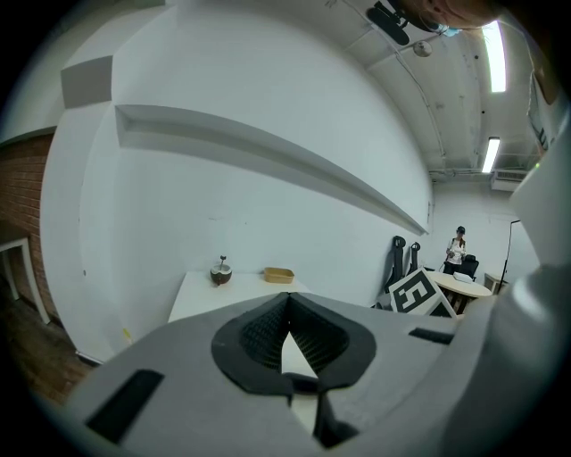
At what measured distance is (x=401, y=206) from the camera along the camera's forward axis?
4.474 feet

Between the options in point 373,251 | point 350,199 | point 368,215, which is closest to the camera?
point 350,199

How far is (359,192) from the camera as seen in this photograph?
3.705ft

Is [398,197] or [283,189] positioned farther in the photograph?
[398,197]

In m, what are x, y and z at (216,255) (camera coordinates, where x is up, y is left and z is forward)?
(-0.157, 0.379, 0.669)

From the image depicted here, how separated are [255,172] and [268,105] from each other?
14.17 inches

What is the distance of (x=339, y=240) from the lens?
3.540ft

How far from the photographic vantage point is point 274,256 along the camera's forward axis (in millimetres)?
824

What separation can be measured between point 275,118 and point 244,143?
0.713 ft

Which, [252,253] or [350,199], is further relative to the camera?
[350,199]

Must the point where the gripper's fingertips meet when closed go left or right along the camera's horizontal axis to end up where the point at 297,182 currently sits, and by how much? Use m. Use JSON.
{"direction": "right", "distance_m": 0.061}

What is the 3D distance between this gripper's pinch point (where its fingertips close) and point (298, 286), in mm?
671

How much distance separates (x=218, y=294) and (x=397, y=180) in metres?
1.910

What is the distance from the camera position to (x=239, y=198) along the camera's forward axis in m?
0.693

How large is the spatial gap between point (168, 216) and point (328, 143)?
978mm

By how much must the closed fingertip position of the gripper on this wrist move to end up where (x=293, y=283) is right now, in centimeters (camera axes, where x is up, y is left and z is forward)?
(-28.1, -3.4, 64.8)

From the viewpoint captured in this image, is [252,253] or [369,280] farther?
[369,280]

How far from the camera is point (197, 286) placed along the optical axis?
19.53 inches

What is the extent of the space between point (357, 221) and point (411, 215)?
1343 millimetres

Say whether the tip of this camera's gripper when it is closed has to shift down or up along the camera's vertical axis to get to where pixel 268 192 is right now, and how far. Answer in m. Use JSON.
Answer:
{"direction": "up", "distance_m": 0.252}

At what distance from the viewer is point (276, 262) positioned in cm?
83.5

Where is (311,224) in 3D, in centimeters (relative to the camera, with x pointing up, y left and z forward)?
(1.5, -17.4, 92.8)

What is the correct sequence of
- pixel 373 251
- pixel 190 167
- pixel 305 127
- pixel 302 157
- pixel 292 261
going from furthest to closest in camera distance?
pixel 373 251 > pixel 292 261 > pixel 302 157 > pixel 305 127 > pixel 190 167

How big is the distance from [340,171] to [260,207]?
596mm

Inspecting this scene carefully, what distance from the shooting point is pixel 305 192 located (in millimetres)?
874

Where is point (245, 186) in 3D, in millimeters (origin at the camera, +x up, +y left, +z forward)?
(216, 223, 699)

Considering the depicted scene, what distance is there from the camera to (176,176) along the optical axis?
1.747ft
